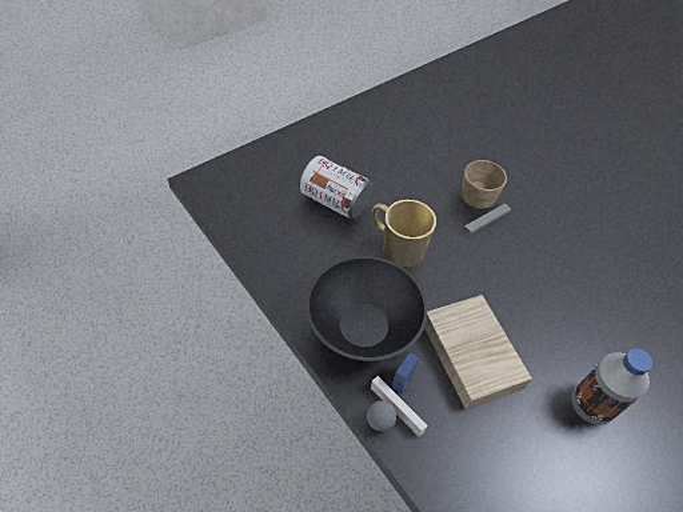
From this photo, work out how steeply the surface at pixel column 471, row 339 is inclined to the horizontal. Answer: 0 deg
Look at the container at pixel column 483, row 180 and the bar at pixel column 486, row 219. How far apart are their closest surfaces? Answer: 1cm
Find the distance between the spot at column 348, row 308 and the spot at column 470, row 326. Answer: 19cm
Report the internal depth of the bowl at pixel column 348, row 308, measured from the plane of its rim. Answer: 6cm
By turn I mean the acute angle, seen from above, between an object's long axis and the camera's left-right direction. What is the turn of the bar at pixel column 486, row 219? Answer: 34 deg
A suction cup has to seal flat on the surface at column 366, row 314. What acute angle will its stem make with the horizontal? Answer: 90 deg
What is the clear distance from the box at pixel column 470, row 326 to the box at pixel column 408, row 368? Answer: 5cm
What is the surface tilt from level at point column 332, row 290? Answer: 51 deg
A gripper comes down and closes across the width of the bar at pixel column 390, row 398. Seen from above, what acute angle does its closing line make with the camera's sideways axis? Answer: 46 deg
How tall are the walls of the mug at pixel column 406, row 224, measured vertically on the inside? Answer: 8cm
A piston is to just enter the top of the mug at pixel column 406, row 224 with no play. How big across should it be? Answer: 7cm
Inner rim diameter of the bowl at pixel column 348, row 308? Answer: 17cm
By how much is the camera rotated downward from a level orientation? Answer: 54 deg
